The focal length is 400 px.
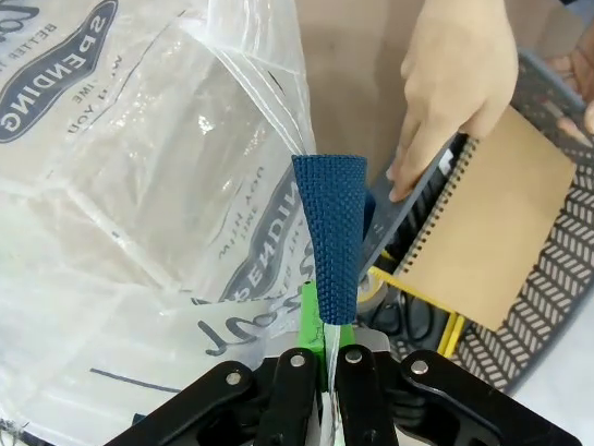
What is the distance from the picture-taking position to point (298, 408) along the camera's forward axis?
8.3 centimetres

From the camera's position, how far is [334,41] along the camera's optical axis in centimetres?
35.3

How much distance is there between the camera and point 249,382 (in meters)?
0.09

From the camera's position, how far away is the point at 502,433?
0.224ft

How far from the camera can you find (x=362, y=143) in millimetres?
379

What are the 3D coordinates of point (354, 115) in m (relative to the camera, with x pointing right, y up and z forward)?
(0.056, 0.105, 0.372)

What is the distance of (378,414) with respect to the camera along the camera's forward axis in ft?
0.25

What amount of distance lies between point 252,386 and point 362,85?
33.1 centimetres

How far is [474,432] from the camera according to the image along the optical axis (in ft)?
0.25

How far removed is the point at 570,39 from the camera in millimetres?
352

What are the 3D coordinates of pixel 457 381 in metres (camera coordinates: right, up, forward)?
(0.040, -0.039, 0.087)

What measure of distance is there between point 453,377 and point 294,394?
0.04 meters

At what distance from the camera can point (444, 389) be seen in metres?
0.08

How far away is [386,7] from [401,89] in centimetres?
8.6

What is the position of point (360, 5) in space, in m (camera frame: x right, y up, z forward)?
(0.062, 0.211, 0.343)

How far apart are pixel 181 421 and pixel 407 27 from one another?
1.264ft
